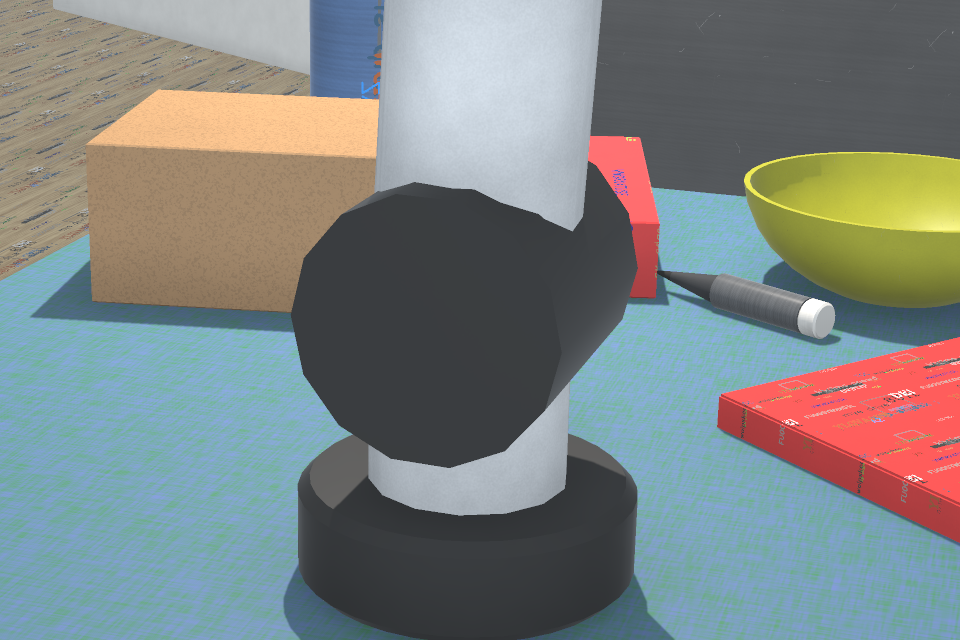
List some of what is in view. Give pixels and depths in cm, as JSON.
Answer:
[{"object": "marker", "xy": [759, 302], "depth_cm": 91.3}]

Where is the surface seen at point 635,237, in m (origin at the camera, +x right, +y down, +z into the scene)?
(0.076, -0.040, 0.944)

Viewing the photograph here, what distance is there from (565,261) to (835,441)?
199 millimetres

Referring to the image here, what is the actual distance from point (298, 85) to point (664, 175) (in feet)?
11.45

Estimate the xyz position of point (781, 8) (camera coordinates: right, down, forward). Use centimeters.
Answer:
(20.5, -21.2, 131.1)

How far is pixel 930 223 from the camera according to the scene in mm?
1028

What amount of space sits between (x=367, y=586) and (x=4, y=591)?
0.12 m

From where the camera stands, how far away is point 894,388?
2.615 ft

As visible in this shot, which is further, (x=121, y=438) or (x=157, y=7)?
(x=157, y=7)

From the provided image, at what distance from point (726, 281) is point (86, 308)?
0.31m

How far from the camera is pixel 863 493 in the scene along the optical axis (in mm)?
725

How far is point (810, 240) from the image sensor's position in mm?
919

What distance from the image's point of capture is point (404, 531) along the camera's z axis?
0.60 meters

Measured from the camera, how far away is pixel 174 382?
825mm

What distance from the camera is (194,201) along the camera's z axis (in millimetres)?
905

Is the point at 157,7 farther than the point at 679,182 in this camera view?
Yes

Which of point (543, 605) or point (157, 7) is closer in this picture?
point (543, 605)

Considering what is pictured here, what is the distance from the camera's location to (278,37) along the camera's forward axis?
497.5 centimetres
